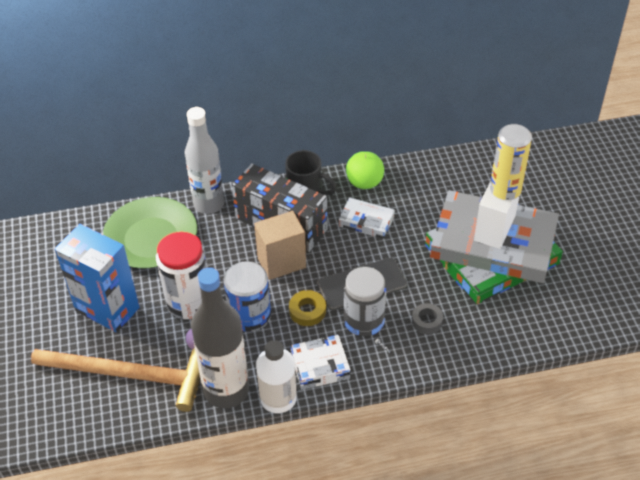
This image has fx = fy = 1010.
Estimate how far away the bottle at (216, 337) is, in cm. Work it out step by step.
Real span ≈ 7.4 cm
Edge pixels: (194, 341), (242, 334)
Span in the image = sqrt((242 - 194)^2 + (341 - 334)^2) = 49 px
Distance from the camera = focal length * real span / span in the image = 1010 * 7.4 / 49 = 152.5 cm
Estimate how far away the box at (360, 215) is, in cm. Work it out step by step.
Real span ≈ 9.3 cm
Edge pixels: (343, 211), (390, 224)
Span in the image = sqrt((390 - 343)^2 + (224 - 211)^2) = 49 px
Distance from the camera = focal length * real span / span in the image = 1010 * 9.3 / 49 = 191.7 cm
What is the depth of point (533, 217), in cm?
181.4
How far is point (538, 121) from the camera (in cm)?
237.6
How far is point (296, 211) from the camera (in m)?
1.799
